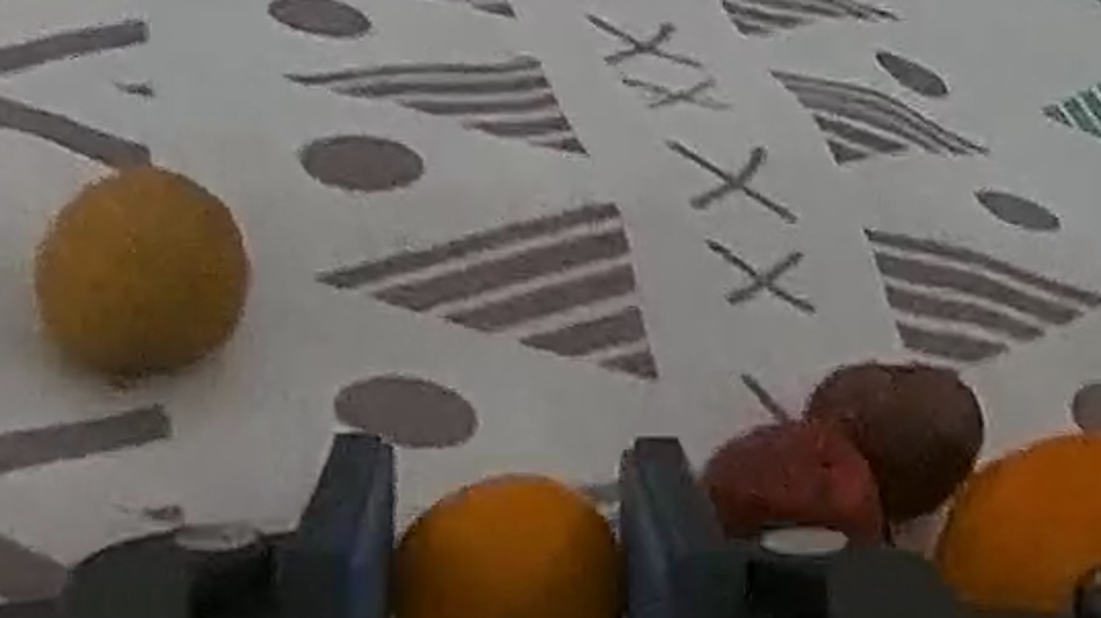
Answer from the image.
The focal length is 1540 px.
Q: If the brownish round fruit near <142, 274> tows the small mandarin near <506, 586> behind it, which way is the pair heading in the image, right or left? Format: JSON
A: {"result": "left"}
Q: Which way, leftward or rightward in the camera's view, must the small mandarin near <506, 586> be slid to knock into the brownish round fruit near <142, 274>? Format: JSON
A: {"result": "leftward"}
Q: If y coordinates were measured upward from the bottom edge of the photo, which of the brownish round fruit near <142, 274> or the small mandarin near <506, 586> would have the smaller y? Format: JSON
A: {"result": "the small mandarin"}
